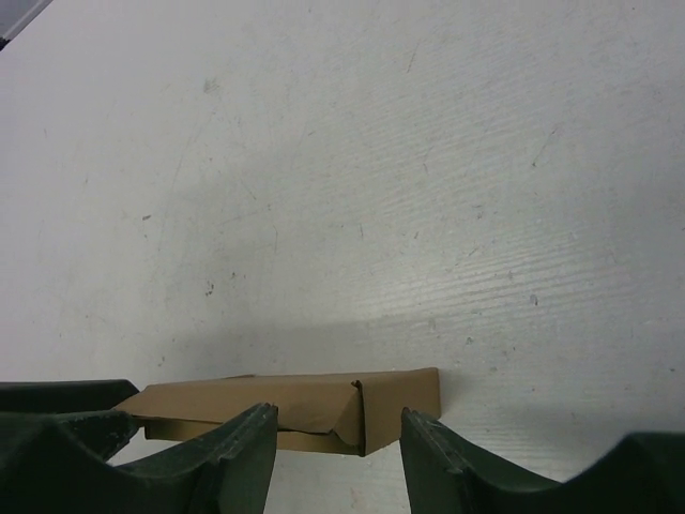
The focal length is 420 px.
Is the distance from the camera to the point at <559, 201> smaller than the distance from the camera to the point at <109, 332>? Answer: yes
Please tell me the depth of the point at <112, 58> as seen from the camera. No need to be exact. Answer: around 17 in
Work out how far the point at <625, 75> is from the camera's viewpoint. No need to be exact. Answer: around 7 in
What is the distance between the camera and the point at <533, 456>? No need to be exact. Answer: around 7 in
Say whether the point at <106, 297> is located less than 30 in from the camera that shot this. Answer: yes
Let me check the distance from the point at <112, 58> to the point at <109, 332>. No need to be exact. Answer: around 11 in
